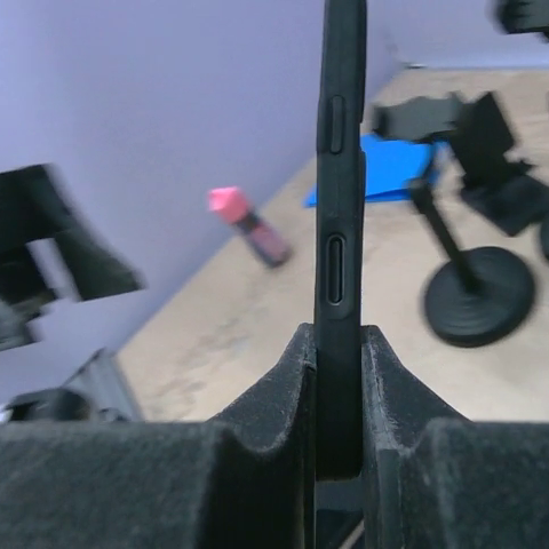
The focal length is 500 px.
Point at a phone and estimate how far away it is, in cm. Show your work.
Position in the image: (342, 148)
Endpoints: (317, 239), (362, 240)
Apparent size = sqrt((362 - 317)**2 + (240 - 239)**2) = 45 px
Physical size ~ 1.1 cm
Distance from the camera = focal length * physical size / apparent size = 500 * 1.1 / 45 = 12.2 cm
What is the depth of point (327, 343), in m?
0.12
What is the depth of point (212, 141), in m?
0.78
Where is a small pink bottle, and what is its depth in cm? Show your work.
Position in the image: (228, 200)
Endpoints: (213, 189), (287, 259)
Apparent size = sqrt((287 - 213)**2 + (259 - 189)**2) = 102 px
Physical size ~ 13.7 cm
Distance from the camera = focal length * physical size / apparent size = 500 * 13.7 / 102 = 67.2 cm
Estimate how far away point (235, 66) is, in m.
0.77
